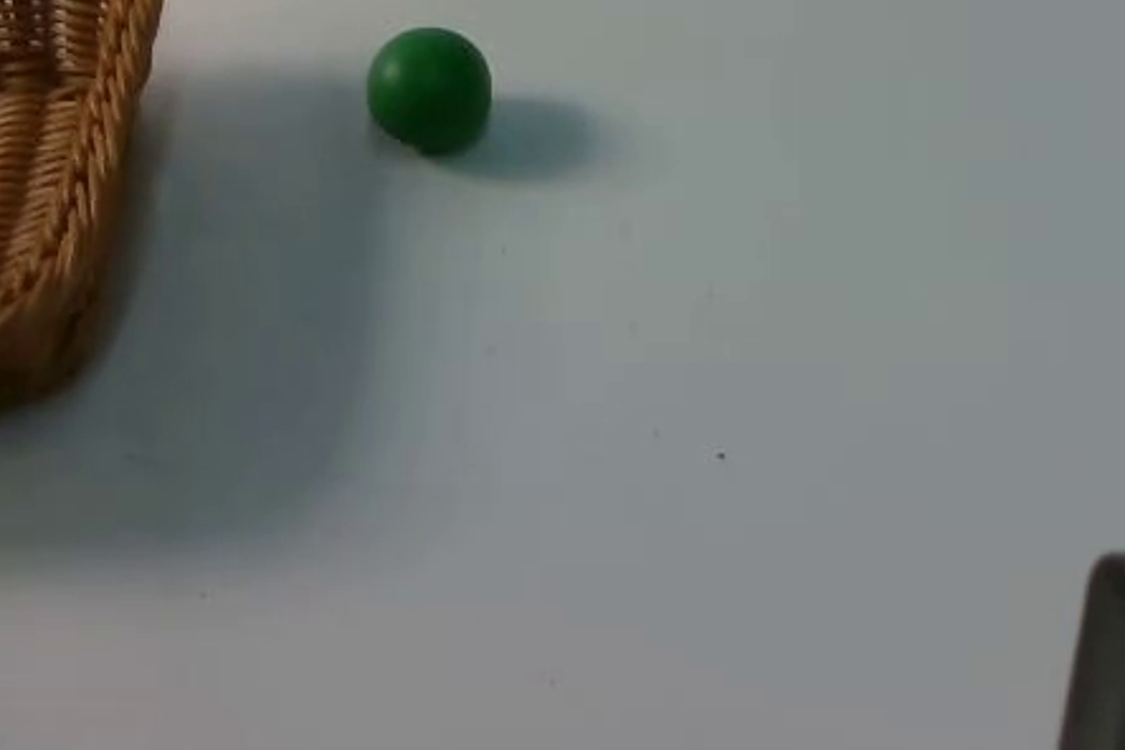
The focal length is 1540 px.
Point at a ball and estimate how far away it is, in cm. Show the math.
Location: (432, 74)
Endpoints: (429, 29), (429, 153)
Size in pixels = 153 − 29 = 124 px
Real size ≈ 4.4 cm
Depth = focal length × real size / size in pixels = 1540 × 4.4 / 124 = 54.6 cm
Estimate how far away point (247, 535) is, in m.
0.458
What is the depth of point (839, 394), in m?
0.474
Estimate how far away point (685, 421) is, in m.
0.472
